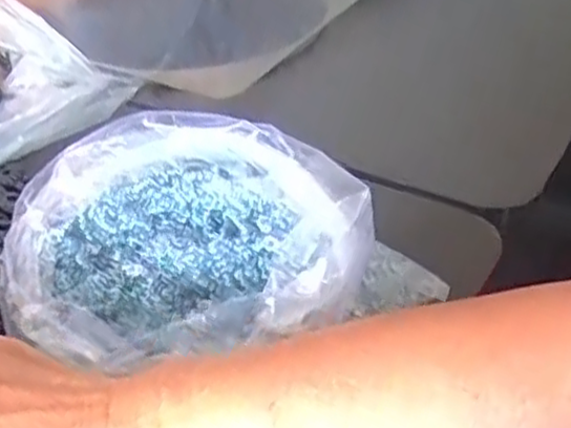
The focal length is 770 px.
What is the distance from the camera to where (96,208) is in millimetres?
452

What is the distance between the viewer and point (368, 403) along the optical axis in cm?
30.7

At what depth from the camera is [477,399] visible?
0.310m

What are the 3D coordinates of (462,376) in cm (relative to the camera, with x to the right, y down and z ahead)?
(7.0, 6.5, 31.3)

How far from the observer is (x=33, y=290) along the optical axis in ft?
1.267

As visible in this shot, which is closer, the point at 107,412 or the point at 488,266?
the point at 107,412

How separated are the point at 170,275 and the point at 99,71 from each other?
251 millimetres

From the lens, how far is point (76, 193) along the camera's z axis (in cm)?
43.2

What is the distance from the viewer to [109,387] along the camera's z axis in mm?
308

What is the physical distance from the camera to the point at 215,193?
0.473 metres

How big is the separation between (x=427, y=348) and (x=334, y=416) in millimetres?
49

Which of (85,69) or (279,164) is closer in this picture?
(279,164)

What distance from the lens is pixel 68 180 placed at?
0.430 metres

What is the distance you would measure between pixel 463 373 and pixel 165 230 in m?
0.206

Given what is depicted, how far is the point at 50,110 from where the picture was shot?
0.543m

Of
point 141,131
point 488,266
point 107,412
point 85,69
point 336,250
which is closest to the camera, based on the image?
point 107,412

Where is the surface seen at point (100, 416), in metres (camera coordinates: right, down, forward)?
(-0.072, 0.079, 0.294)

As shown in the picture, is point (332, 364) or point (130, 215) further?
point (130, 215)

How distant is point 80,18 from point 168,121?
233 mm

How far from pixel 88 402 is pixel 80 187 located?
0.167 m

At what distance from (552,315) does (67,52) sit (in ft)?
1.377

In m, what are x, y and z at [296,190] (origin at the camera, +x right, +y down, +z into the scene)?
(0.006, -0.013, 0.435)

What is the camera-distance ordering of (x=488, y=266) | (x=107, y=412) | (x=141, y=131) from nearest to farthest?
1. (x=107, y=412)
2. (x=141, y=131)
3. (x=488, y=266)
